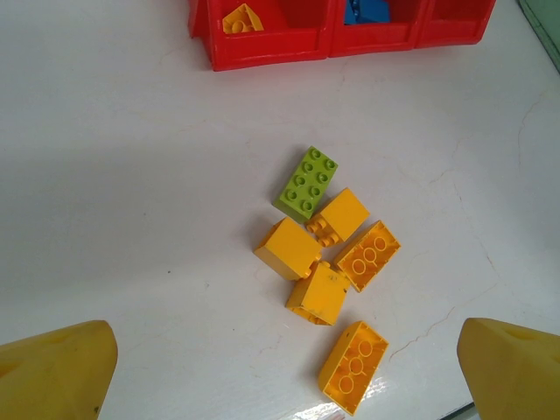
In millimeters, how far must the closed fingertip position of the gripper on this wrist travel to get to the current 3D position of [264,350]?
190

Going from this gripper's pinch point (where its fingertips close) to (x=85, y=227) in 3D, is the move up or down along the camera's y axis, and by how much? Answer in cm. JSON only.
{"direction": "up", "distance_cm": 2.2}

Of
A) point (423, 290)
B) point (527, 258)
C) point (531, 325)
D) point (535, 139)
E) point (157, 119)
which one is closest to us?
point (157, 119)

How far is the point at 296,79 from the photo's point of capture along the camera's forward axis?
35.0cm

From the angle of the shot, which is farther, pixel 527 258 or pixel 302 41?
pixel 527 258

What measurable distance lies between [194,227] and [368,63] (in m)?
0.276

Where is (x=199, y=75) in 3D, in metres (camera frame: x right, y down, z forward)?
(-0.074, -0.122, 0.312)

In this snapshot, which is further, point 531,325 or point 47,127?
point 531,325

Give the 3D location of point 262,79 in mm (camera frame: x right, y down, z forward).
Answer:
(-17, -127, 336)

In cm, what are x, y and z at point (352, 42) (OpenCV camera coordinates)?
(7.2, -16.7, 34.1)

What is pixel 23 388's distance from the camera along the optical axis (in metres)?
0.064

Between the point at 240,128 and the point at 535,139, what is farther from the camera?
the point at 535,139

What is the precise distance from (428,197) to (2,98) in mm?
390

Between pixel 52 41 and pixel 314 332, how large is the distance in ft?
1.043

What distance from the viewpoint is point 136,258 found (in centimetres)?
25.3

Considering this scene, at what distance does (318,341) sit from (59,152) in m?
0.250

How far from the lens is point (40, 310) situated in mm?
224

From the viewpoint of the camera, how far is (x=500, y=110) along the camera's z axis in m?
0.460

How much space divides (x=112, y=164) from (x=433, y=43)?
36.9cm

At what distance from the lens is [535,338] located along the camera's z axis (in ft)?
0.252

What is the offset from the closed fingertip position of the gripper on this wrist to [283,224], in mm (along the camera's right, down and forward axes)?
(0, -23, 174)

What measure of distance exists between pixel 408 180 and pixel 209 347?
257mm

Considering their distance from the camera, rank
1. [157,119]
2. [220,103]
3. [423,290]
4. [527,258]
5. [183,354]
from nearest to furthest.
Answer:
[183,354] → [157,119] → [220,103] → [423,290] → [527,258]

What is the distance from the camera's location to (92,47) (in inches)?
11.14

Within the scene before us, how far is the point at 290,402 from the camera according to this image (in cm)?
26.5

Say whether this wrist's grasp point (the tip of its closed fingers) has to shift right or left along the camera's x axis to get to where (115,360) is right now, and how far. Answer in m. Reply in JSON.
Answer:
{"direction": "left", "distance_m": 0.048}

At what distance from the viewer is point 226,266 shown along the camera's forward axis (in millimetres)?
274
